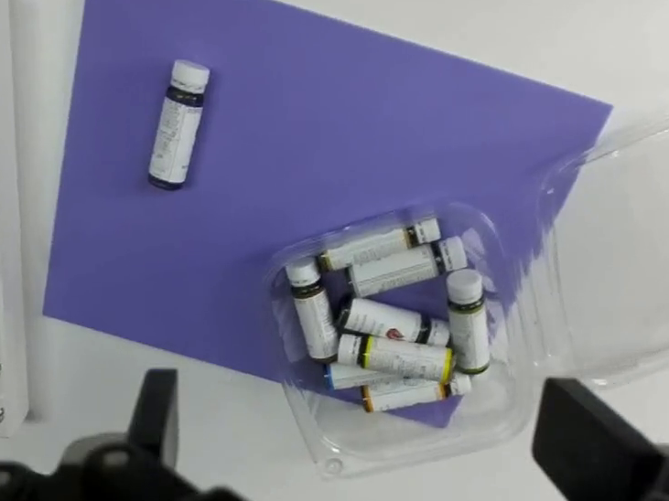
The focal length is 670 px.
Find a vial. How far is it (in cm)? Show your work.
Pixel: (189, 74)
Edge pixels: (163, 189), (193, 63)
Apparent size = sqrt((193 - 163)^2 + (189 - 63)^2) = 130 px
Real size ≈ 8.0 cm
Depth = focal length * real size / apparent size = 670 * 8.0 / 130 = 41.2 cm
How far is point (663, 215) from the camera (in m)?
0.441
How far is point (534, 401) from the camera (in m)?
0.517
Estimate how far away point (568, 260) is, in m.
0.461
